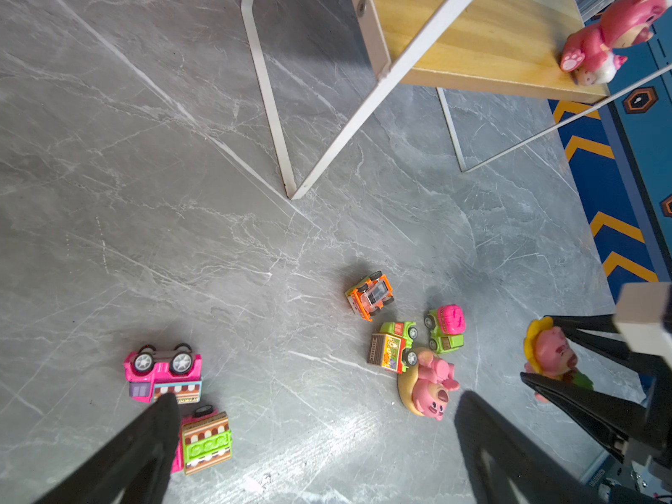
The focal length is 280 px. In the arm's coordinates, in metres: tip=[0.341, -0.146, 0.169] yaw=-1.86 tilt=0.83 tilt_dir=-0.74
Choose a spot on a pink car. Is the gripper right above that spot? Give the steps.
Pink car: at (158, 371)
Going straight down, the gripper lands at: (234, 362)
Gap right in the image: about -0.053 m
Gap up in the image: about 0.000 m
Image right, in the arm's axes = (cos(yaw), sin(yaw)) = (cos(-1.86), sin(-1.86)) = (-0.285, -0.958)
Image up, in the arm's axes = (-sin(yaw), cos(yaw)) = (0.958, -0.285)
Move = gap right * image right + gap up * image up = -0.053 * (-0.285, -0.958) + 0.000 * (0.958, -0.285) = (0.015, 0.051) m
New position = tip + move = (0.341, -0.146) + (0.015, 0.051) = (0.356, -0.095) m
Length of the move = sqrt(0.015^2 + 0.051^2) = 0.053 m
Lined up (within 0.02 m)? 0.053 >= 0.02, so no
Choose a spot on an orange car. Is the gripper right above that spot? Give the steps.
Orange car: at (368, 296)
Going straight down, the gripper lands at: (234, 362)
Gap right in the image: about 0.113 m
Gap up in the image: about 0.051 m
Image right, in the arm's axes = (cos(yaw), sin(yaw)) = (cos(-1.86), sin(-1.86)) = (-0.285, -0.958)
Image up, in the arm's axes = (-sin(yaw), cos(yaw)) = (0.958, -0.285)
Move = gap right * image right + gap up * image up = 0.113 * (-0.285, -0.958) + 0.051 * (0.958, -0.285) = (0.017, -0.123) m
New position = tip + move = (0.341, -0.146) + (0.017, -0.123) = (0.358, -0.269) m
Length of the move = sqrt(0.017^2 + (-0.123)^2) = 0.124 m
Lined up (within 0.02 m)? 0.124 >= 0.02, so no
